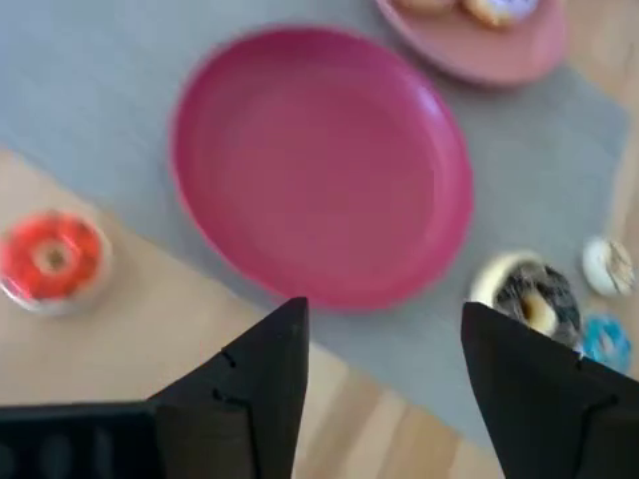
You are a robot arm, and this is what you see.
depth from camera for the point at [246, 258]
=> 24.9 centimetres
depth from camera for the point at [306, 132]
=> 30.9 centimetres
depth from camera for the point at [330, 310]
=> 27.6 centimetres
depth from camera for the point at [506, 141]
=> 37.4 centimetres
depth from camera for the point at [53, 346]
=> 22.6 centimetres
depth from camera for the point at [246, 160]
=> 28.6 centimetres
